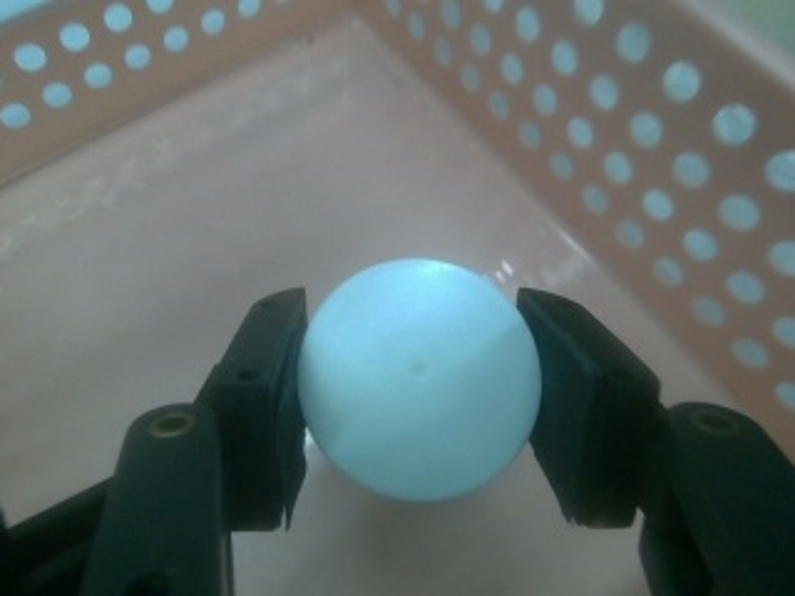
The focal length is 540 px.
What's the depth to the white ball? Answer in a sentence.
The depth is 75 millimetres.
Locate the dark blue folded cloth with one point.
I'd need a view that shows the dark blue folded cloth, and this one doesn't.
